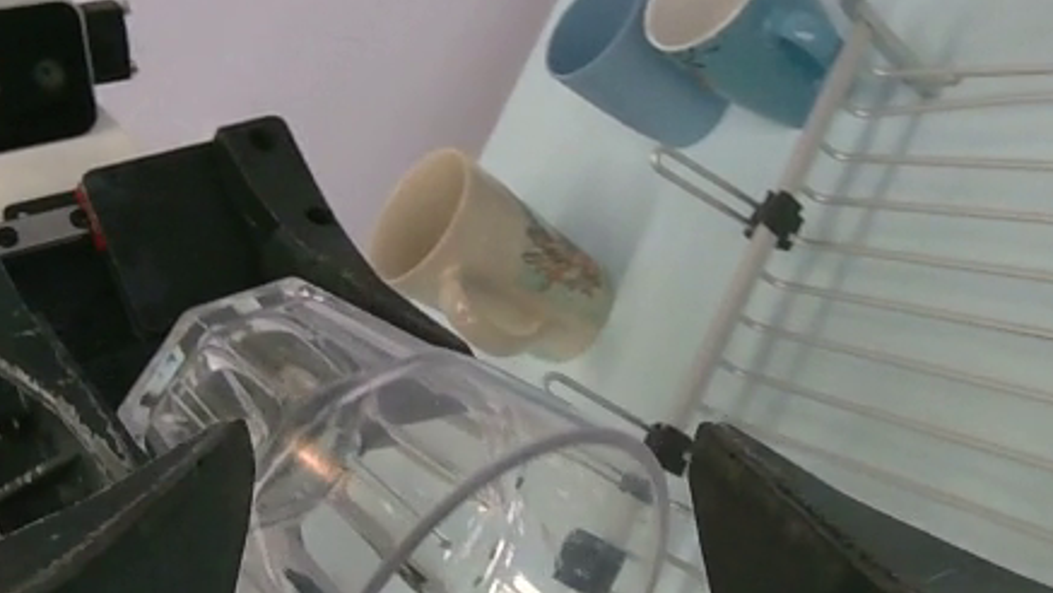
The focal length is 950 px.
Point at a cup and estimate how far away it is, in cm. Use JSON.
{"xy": [603, 56], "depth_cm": 54.5}
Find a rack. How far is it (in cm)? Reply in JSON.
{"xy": [989, 338], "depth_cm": 40.9}
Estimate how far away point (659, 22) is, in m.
0.52
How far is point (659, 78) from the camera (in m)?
0.56
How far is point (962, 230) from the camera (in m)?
0.44
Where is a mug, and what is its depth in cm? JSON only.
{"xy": [738, 15], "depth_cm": 47.0}
